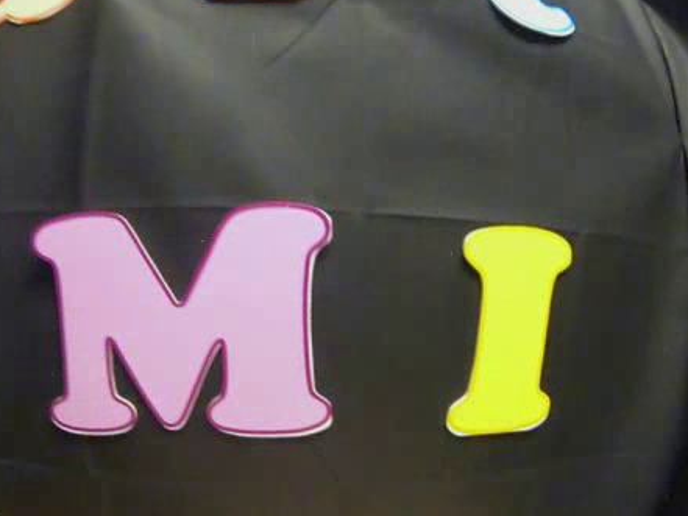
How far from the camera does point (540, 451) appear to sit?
623mm

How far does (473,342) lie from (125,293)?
41.8cm

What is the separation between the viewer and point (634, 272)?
2.121 feet

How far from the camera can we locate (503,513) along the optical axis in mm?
621

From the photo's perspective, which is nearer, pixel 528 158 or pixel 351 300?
pixel 351 300

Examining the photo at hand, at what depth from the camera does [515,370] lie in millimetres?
608

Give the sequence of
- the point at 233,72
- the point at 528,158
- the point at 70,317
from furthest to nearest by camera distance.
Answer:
1. the point at 528,158
2. the point at 233,72
3. the point at 70,317

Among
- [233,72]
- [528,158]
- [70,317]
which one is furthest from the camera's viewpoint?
[528,158]

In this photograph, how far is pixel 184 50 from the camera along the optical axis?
0.548m

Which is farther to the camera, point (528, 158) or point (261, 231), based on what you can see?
point (528, 158)

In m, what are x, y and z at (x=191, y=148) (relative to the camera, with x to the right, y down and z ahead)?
(-0.167, -0.145, 0.536)

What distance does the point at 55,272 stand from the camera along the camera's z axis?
1.637 feet

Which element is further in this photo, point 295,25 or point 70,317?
point 295,25

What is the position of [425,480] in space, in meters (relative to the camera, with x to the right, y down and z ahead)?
(0.120, 0.327, 0.596)

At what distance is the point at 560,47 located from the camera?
64.5cm

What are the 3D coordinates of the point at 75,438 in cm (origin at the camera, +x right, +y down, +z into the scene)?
(-32.8, 25.0, 51.2)

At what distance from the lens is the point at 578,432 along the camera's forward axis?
633mm

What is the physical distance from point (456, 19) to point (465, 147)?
22.2 centimetres

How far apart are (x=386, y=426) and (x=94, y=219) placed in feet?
1.465

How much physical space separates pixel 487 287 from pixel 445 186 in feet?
0.477

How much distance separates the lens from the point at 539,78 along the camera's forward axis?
62.9 cm

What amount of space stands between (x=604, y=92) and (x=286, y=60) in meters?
0.476

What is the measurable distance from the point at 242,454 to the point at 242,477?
0.130 feet
